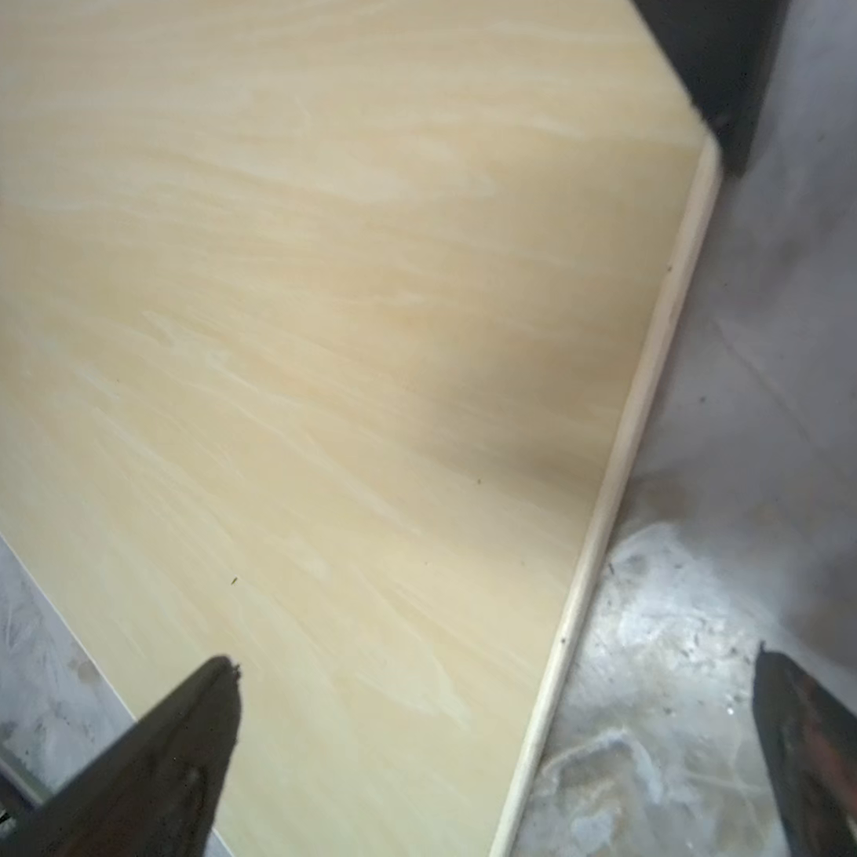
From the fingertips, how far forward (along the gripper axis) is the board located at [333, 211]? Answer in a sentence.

Along the tool axis, the board sits beyond the tool tip by 4.0 inches.

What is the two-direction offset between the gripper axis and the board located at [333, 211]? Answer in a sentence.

In the end effector's frame, pointing the fingers straight at the board located at [333, 211] calls for a shift of 2.0 inches left and 2.4 inches up.

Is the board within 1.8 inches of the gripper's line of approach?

No.

